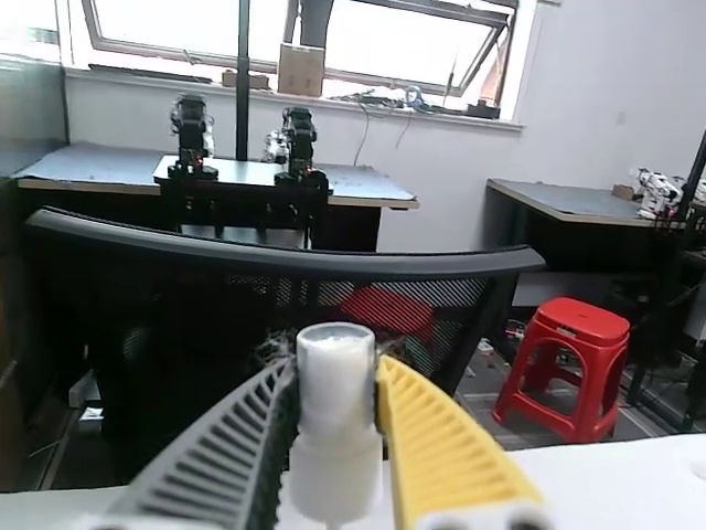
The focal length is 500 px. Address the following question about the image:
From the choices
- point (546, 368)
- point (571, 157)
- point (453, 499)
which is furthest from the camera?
point (571, 157)

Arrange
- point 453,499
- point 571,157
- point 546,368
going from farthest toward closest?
point 571,157, point 546,368, point 453,499

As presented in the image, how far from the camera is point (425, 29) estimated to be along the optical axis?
1.798 meters

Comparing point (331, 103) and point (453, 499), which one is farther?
point (331, 103)

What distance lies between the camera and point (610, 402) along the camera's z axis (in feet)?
4.541

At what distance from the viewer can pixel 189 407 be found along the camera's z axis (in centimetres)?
55.5

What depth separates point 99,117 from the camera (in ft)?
5.317

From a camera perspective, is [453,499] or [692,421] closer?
[453,499]

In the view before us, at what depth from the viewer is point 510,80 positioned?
187.7cm

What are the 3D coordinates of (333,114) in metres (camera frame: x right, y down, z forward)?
(-0.040, -0.522, 1.769)

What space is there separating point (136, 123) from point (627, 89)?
182.0 cm

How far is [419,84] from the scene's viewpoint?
1.871 metres

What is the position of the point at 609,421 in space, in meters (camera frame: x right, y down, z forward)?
(0.722, 0.435, 1.366)

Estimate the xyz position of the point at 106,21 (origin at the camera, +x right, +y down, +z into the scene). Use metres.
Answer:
(-0.757, -0.761, 1.587)

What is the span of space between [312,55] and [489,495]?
175.2 centimetres

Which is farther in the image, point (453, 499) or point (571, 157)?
point (571, 157)

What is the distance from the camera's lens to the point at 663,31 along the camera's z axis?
1872 millimetres

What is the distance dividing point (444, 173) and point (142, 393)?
159.2 cm

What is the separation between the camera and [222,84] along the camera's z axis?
1650 mm

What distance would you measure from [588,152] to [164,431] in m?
1.976

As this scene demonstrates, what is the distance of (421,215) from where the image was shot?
198.2 cm

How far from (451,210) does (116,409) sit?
5.385 feet

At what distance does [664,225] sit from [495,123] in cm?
67.5
